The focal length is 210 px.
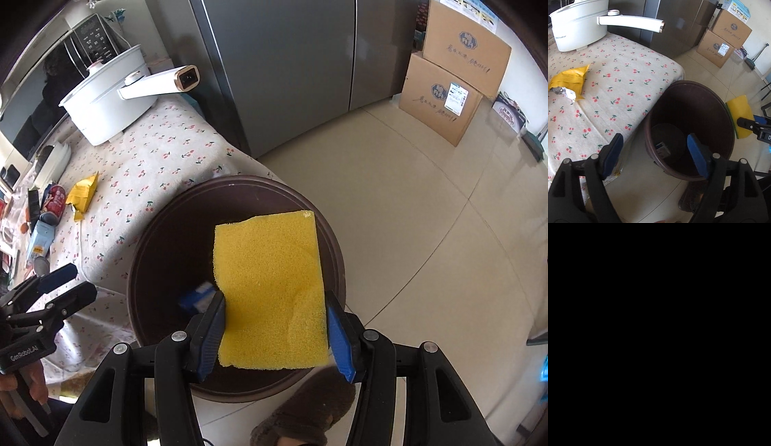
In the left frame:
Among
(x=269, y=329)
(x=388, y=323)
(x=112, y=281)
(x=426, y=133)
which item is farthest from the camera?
(x=426, y=133)

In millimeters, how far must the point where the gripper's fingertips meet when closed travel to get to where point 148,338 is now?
184

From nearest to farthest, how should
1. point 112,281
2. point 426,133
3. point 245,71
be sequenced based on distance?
point 112,281
point 245,71
point 426,133

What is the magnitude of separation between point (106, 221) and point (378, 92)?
3.125ft

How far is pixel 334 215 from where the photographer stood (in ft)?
1.723

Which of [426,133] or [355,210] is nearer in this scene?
[355,210]

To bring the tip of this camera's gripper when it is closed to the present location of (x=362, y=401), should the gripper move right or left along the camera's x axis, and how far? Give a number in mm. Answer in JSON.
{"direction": "right", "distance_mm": 24}

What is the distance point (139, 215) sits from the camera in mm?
214

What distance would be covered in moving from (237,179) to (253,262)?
172mm

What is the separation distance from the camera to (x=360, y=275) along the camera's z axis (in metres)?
0.465

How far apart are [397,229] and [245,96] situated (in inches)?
19.66

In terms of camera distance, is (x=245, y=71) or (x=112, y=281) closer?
(x=112, y=281)

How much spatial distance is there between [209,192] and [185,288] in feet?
0.542

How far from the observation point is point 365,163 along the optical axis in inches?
22.69

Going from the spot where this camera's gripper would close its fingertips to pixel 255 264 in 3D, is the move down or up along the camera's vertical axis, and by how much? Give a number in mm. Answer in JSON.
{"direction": "up", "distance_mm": 25}

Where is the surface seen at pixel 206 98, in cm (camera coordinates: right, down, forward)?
(-20.5, -42.6, 49.9)

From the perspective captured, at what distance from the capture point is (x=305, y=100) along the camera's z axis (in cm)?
48.6

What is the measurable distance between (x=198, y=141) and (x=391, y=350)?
30.8cm

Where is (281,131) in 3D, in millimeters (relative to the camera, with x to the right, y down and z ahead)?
(16, -309, 536)

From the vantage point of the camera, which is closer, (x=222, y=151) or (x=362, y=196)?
(x=222, y=151)

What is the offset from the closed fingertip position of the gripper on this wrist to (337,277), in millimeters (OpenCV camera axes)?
(58, -3, 63)

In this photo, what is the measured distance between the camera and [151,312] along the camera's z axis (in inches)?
9.20

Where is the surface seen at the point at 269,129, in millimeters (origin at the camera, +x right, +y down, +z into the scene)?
(-16, -298, 507)

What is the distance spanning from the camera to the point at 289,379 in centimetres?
16.2

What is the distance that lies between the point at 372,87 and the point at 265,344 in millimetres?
872

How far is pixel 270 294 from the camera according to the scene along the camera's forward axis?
0.100 metres

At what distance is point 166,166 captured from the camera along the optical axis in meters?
0.245
